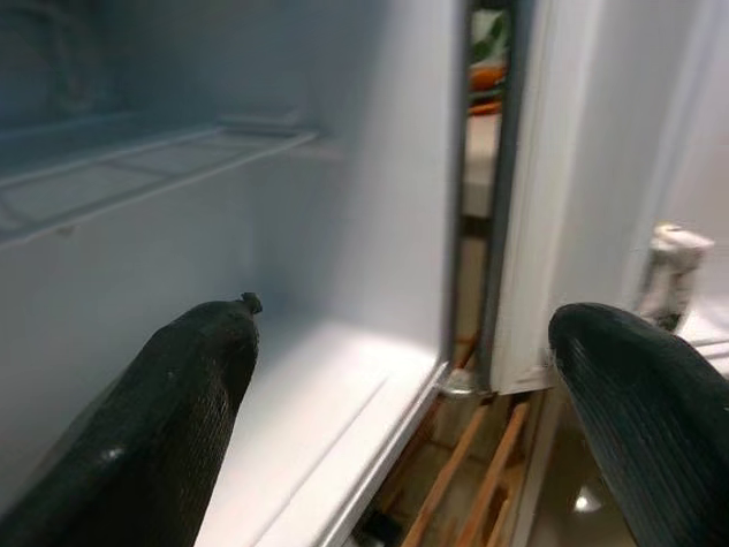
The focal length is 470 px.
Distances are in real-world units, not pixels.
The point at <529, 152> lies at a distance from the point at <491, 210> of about 4.8 centimeters.
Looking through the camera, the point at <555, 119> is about 28.3 centimeters away.
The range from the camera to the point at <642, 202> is 29.5 centimeters.
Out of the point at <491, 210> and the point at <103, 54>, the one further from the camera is the point at <103, 54>.
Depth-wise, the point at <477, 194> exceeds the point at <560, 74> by 6.3 centimeters.
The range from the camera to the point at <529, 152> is 29.8 centimeters.
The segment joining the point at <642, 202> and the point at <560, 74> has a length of 9.7 centimeters.
